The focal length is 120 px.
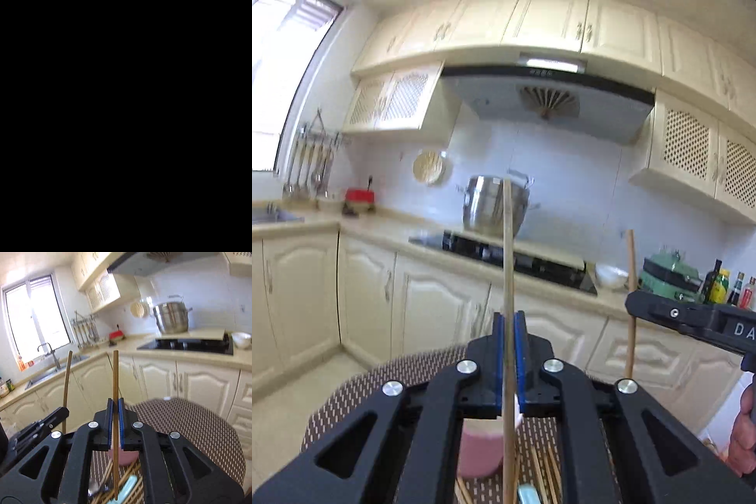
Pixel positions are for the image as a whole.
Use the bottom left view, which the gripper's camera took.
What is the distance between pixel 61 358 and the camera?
1.48 metres

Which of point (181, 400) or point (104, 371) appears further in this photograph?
point (104, 371)

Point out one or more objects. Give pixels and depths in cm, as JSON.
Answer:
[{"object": "steel pot", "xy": [172, 318], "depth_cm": 78.2}]

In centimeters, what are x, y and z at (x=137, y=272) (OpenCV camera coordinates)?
(14.8, -105.1, 84.6)

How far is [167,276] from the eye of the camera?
0.83m

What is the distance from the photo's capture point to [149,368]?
91.8cm

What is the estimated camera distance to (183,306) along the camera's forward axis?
2.422 feet

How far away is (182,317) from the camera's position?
768 mm

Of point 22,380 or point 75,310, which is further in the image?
point 75,310

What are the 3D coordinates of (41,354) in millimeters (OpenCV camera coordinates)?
(-1184, -330, 1356)

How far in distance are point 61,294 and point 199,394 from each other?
6.567 ft

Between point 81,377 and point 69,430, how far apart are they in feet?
2.14

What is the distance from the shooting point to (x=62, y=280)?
116.3 cm

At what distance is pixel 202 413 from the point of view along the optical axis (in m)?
0.35

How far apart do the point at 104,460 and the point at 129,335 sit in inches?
66.15

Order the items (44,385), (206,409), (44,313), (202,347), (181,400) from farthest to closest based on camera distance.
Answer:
(44,313) → (44,385) → (202,347) → (181,400) → (206,409)

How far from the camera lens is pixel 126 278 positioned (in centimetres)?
103.4

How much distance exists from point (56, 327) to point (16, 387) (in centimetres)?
103.9
